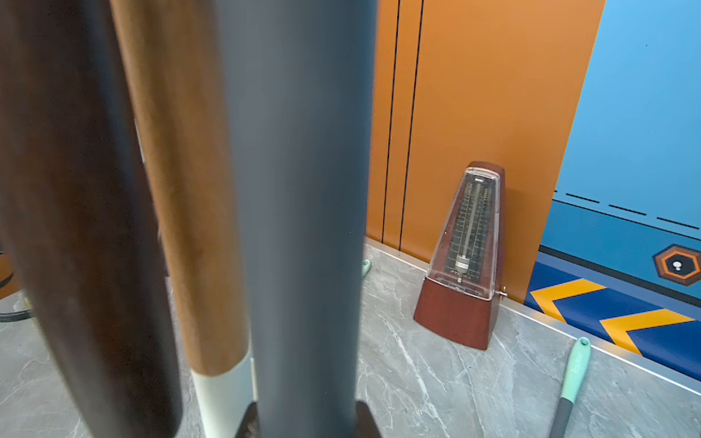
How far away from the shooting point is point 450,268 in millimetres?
502

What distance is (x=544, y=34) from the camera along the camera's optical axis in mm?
468

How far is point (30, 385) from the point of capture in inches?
16.56

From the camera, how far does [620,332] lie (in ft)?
1.830

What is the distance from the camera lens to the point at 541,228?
56.2 centimetres

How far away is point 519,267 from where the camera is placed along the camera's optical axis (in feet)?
1.967

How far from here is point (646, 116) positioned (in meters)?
0.452

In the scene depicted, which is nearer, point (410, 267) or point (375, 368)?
point (375, 368)

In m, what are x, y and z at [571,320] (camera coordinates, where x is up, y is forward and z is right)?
(-0.129, 0.588, 0.300)

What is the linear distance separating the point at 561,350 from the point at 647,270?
133 millimetres

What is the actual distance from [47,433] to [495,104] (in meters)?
0.622

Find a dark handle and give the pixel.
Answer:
[33,159]

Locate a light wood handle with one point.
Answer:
(180,171)

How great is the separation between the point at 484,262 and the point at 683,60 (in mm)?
267

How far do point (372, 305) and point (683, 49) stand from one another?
0.426m

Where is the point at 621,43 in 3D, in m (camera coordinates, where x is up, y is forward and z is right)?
(0.173, 0.437, 0.282)

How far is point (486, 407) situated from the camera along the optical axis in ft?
1.458

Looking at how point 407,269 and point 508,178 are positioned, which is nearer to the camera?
point 508,178

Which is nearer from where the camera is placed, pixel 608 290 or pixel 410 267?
pixel 608 290
